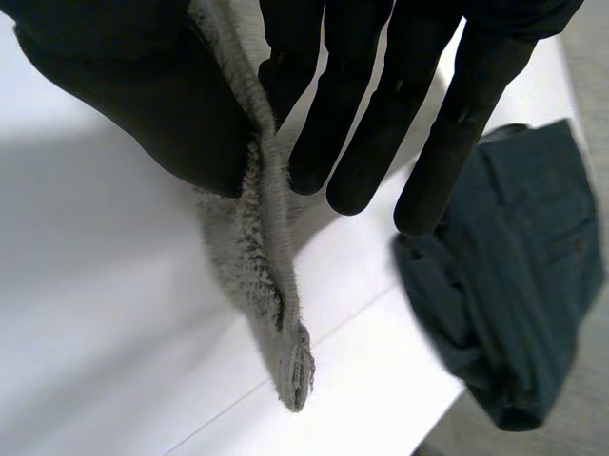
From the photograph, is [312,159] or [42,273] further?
[42,273]

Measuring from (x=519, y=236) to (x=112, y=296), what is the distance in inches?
11.29

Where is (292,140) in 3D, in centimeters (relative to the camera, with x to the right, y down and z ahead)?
(-0.6, -5.7, 25.3)

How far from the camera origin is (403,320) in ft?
0.99

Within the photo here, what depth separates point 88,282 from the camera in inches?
6.98

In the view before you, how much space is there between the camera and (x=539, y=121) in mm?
499

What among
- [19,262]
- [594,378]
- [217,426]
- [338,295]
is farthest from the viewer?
[594,378]

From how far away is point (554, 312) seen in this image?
0.953ft

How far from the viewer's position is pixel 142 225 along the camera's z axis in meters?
0.19

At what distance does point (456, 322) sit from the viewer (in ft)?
0.96

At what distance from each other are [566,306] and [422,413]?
5.68 inches

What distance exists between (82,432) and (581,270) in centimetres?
39.4

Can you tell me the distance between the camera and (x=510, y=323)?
281 mm

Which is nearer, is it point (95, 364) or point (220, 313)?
point (95, 364)

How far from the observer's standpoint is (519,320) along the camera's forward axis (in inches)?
11.05

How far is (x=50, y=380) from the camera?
16.5cm

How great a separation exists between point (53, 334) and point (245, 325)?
96 millimetres

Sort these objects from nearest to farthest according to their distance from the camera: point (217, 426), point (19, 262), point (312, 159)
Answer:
point (312, 159) < point (19, 262) < point (217, 426)

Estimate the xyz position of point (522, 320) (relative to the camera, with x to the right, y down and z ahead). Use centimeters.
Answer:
(16.7, 7.2, 28.1)

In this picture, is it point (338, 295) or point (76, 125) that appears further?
point (338, 295)

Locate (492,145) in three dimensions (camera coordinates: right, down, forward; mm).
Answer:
(160, -66, 312)

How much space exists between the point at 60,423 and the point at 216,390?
74 millimetres

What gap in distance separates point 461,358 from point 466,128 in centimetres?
24.4
